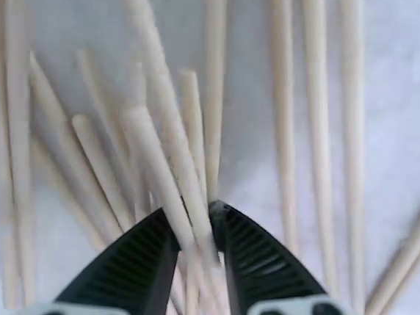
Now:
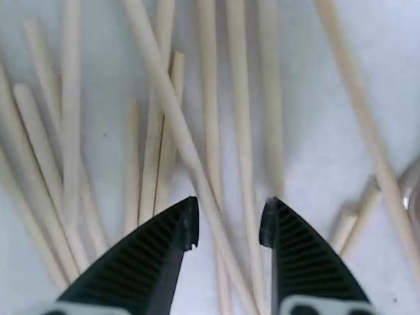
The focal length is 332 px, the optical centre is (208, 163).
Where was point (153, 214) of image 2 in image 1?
hidden
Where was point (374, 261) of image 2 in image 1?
out of view
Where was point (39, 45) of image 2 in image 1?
[92, 74]
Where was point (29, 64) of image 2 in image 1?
[84, 94]
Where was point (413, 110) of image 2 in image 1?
out of view
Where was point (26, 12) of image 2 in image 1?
[74, 40]
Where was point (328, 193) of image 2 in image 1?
[411, 191]
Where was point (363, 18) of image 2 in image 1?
out of view
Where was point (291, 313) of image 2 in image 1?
on the gripper
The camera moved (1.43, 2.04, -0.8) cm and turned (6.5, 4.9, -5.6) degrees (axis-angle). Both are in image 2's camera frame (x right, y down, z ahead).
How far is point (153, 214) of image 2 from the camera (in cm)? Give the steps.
Match in image 1: hidden, so can't triangulate
Estimated depth: about 14.9 cm
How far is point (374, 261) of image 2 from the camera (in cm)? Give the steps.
Match in image 1: out of view, so can't triangulate
Estimated depth: about 15.6 cm
